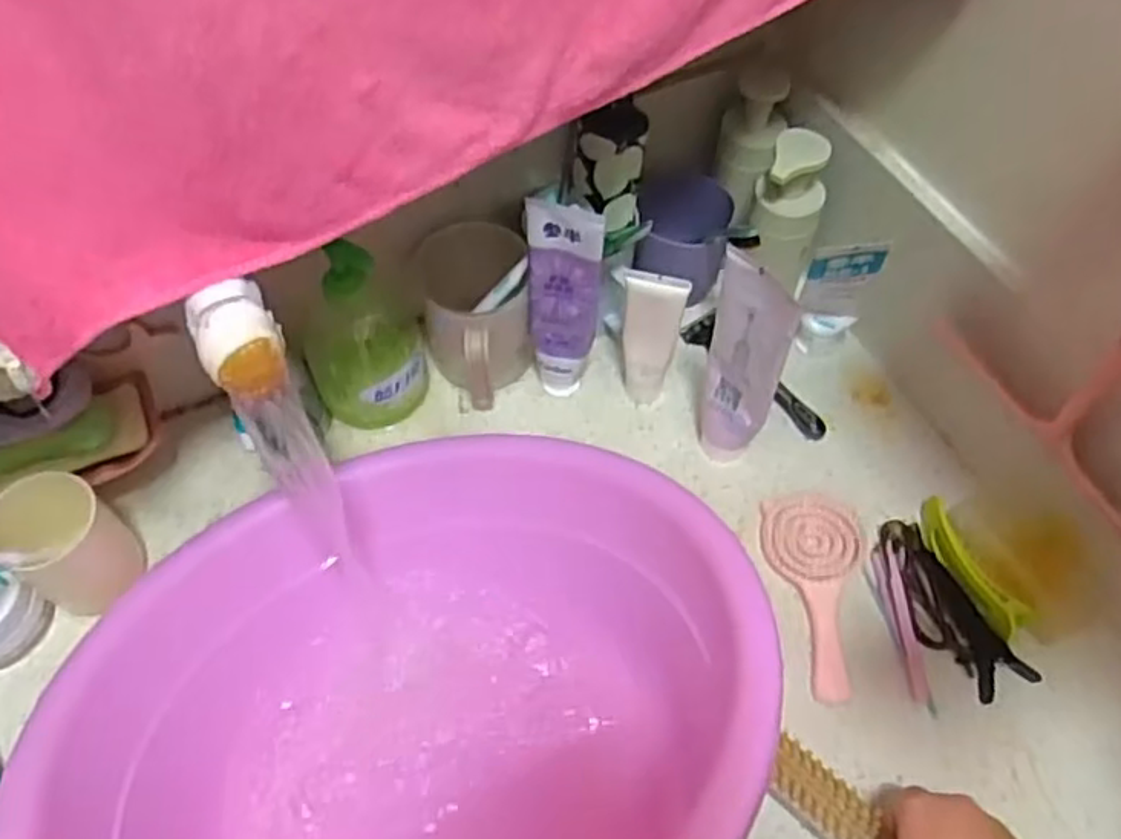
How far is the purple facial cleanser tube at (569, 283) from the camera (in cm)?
63.5
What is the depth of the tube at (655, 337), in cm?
64.6
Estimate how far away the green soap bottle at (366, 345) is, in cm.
64.2
